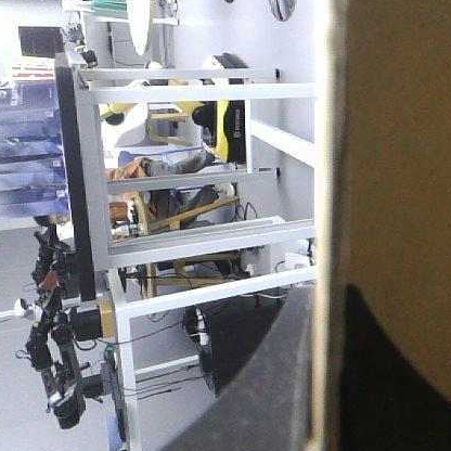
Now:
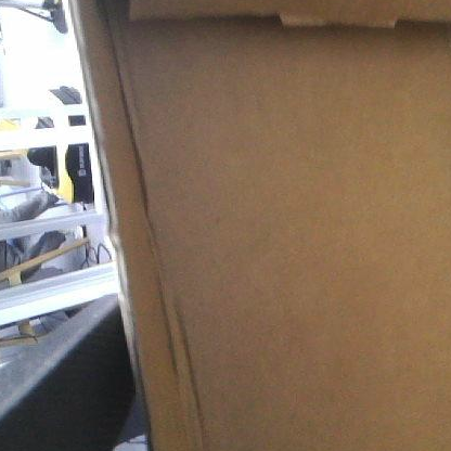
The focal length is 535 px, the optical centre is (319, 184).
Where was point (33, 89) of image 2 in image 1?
[199, 54]
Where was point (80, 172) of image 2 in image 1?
[235, 134]
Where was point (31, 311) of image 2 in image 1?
[185, 252]
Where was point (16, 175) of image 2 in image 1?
[182, 135]
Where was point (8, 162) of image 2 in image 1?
[175, 123]
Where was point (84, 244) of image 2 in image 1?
[234, 201]
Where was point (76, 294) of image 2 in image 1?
[224, 242]
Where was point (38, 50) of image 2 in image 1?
[206, 18]
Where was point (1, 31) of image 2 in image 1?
[177, 3]
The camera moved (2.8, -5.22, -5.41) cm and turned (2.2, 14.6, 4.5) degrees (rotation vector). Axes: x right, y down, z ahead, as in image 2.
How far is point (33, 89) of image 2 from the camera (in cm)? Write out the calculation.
Match in image 1: (199, 54)
Lens distortion: small
Without the rotation = (199, 54) rotated by (-2.2, -14.6, -4.5) degrees = (35, 80)
Disparity in y = 80 - 89 = -9 px, too small to triangulate
Estimated depth ≈ 438.4 cm
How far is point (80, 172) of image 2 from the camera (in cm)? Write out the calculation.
Match in image 1: (235, 134)
Lens distortion: small
Without the rotation = (235, 134) rotated by (-2.2, -14.6, -4.5) degrees = (83, 165)
Disparity in y = 165 - 172 = -7 px, too small to triangulate
Estimated depth ≈ 363.9 cm
